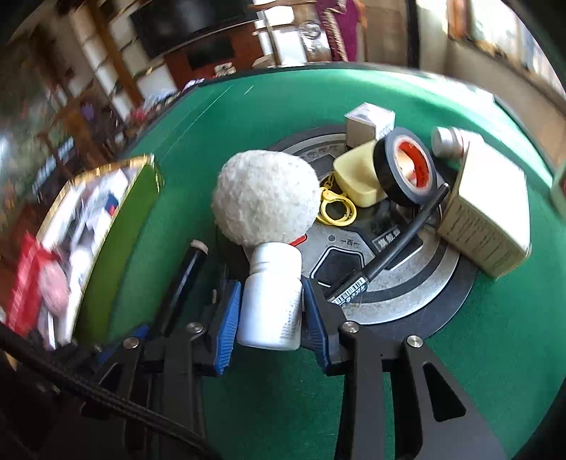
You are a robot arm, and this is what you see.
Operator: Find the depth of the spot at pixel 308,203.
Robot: The spot at pixel 308,203 appears at a camera distance of 11.8 centimeters.
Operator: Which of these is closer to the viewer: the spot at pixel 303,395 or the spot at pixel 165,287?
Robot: Between the spot at pixel 303,395 and the spot at pixel 165,287, the lens is nearest to the spot at pixel 303,395.
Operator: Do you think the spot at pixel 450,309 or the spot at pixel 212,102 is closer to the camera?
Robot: Of the spot at pixel 212,102 and the spot at pixel 450,309, the one nearer the lens is the spot at pixel 450,309.
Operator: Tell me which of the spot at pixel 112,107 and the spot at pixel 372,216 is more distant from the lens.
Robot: Depth comparison of the spot at pixel 112,107 and the spot at pixel 372,216: the farther is the spot at pixel 112,107.
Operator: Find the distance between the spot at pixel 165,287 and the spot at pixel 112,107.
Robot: The distance from the spot at pixel 165,287 to the spot at pixel 112,107 is 302.5 centimeters.
